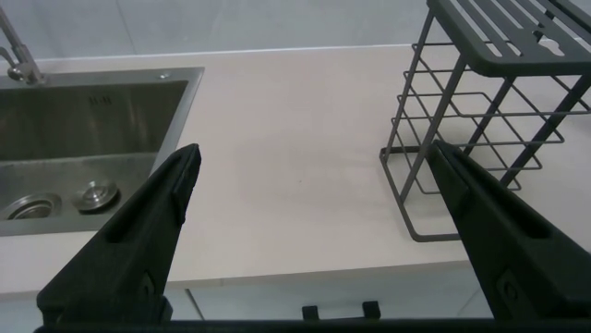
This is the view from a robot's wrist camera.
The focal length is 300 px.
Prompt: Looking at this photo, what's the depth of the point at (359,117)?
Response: 50.0 centimeters

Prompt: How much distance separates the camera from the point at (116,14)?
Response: 63.1 centimeters

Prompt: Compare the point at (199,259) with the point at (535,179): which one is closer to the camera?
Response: the point at (199,259)

